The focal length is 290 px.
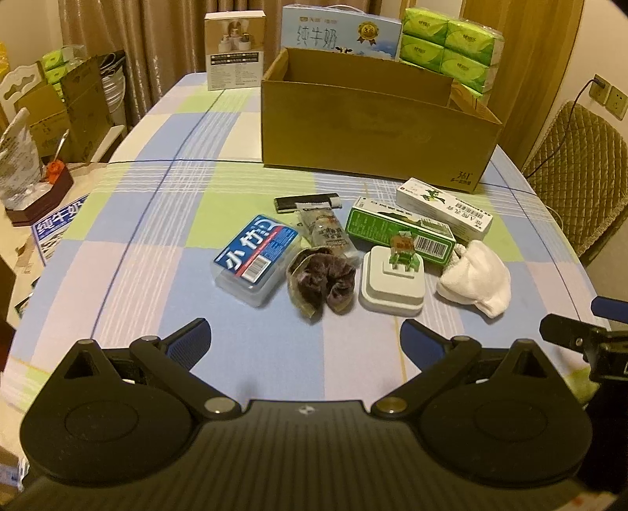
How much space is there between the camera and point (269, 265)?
0.25 metres

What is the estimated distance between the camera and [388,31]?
0.49 m

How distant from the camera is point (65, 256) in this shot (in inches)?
10.56

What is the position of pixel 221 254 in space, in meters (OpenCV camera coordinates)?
(-0.076, 0.003, 0.256)

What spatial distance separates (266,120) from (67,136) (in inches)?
38.35

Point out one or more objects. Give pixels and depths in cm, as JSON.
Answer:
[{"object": "brown scrunchie", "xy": [321, 276], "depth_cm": 23.8}, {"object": "small white box", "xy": [235, 45], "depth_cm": 50.5}, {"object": "white carton", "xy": [443, 207], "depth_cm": 31.8}, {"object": "blue label", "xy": [254, 257], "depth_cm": 25.6}, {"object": "white cloth", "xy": [474, 276], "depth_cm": 25.2}, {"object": "open cardboard box", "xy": [376, 129], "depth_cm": 34.2}]

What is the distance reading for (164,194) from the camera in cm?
35.0

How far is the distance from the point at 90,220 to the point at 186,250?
0.534ft

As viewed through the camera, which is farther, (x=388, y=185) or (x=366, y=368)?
(x=388, y=185)

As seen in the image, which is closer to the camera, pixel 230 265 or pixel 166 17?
pixel 230 265

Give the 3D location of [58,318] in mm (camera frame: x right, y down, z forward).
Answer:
(-260, 71, 218)

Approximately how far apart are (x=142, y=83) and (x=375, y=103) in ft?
5.02

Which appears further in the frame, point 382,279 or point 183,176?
point 183,176

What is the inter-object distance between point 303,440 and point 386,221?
0.26 metres

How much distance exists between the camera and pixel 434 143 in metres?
0.35

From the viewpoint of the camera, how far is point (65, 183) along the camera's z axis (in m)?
0.72

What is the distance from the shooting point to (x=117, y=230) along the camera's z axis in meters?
0.30

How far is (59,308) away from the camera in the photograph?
225 millimetres
